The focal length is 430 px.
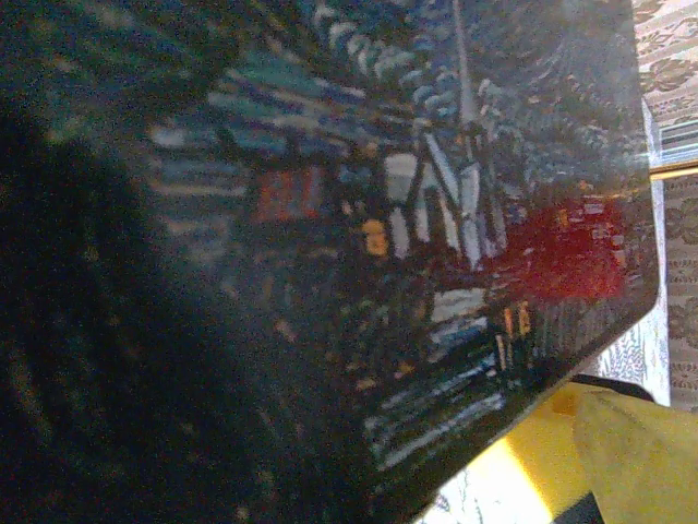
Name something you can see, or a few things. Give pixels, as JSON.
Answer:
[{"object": "box lid", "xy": [436, 218]}]

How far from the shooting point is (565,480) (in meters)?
0.138

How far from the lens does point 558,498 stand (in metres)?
0.141

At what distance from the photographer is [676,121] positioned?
58.9cm

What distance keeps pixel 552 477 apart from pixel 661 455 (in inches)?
3.28

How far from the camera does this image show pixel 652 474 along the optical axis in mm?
69

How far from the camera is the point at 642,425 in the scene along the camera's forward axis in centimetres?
7.3

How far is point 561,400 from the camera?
13.2 cm

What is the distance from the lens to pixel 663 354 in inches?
20.11

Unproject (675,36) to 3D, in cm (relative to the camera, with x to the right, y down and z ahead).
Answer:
(34.4, -24.1, 44.9)

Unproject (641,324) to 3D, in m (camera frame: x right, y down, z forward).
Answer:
(0.307, 0.066, 0.446)

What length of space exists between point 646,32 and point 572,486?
50.5 centimetres

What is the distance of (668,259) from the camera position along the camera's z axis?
0.598m

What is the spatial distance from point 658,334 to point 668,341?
5.4 centimetres
